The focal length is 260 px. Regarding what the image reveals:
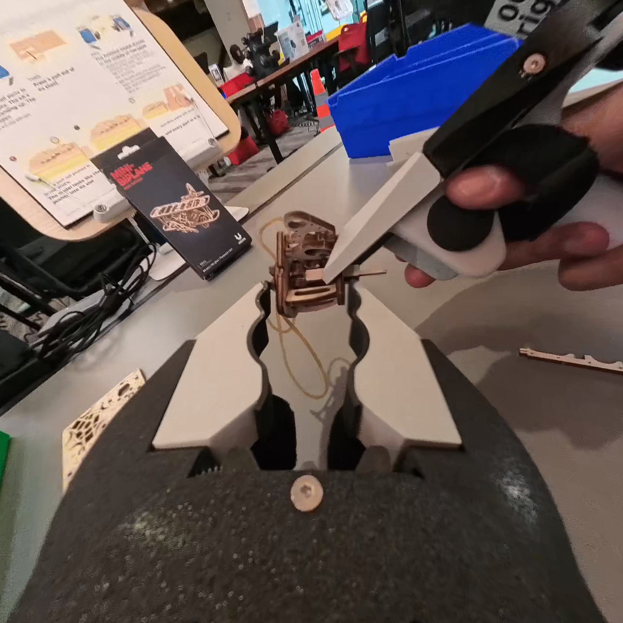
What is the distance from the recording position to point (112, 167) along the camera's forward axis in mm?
337

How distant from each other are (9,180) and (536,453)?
1.923ft

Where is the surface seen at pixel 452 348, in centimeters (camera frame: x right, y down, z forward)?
(9.7, 2.5, 18.0)

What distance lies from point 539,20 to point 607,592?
24.7 centimetres

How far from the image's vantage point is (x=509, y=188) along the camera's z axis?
0.10m

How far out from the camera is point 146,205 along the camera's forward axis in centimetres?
34.9

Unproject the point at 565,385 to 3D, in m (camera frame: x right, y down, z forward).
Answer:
(0.138, 0.040, 0.142)

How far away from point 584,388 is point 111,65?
2.089 ft

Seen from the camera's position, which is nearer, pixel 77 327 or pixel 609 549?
pixel 609 549

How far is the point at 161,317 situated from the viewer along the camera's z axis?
0.37 metres

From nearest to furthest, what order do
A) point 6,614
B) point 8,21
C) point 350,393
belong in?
point 350,393
point 6,614
point 8,21

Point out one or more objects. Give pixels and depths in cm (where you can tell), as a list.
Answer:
- thin rubber band (296, 354)
- grey table (505, 337): 17.1 cm

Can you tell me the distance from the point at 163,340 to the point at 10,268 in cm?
148.1

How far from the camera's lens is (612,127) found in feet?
0.29

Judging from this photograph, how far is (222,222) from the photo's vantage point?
38.2cm

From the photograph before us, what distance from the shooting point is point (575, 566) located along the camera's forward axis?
4.4 cm

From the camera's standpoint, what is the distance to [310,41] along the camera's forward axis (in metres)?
2.41

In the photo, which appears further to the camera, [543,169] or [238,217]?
[238,217]
